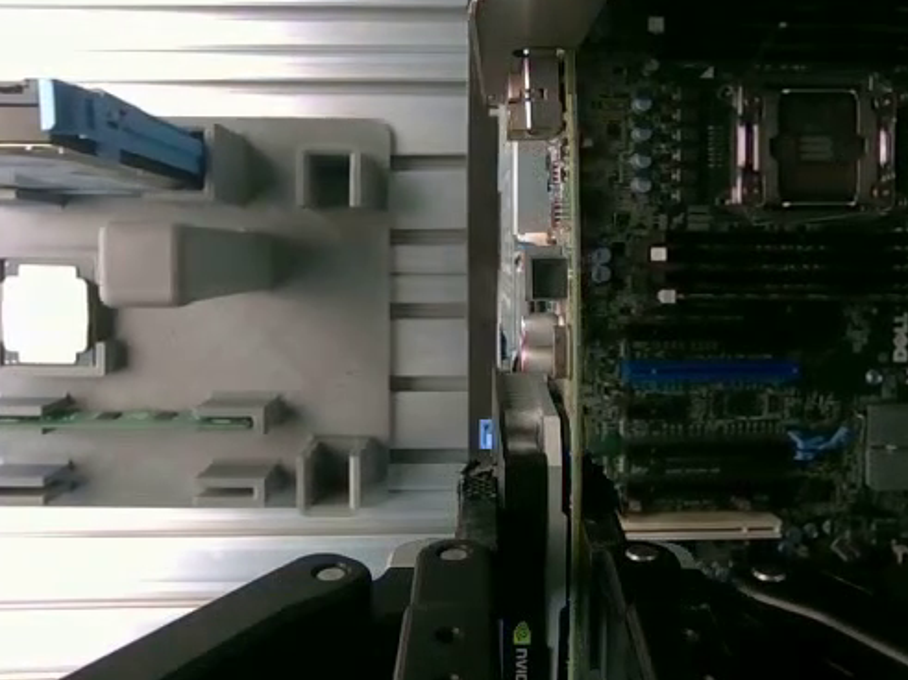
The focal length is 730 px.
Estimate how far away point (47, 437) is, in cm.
38.6
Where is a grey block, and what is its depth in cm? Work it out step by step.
Position in the image: (156, 263)
Edge pixels: (185, 226), (185, 303)
Apparent size = 303 - 226 = 77 px
Real size: about 2.7 cm
Depth = focal length * real size / apparent size = 730 * 2.7 / 77 = 25.6 cm
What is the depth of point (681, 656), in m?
0.080
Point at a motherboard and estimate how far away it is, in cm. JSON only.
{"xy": [825, 165], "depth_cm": 37.7}
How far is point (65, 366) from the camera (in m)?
0.374
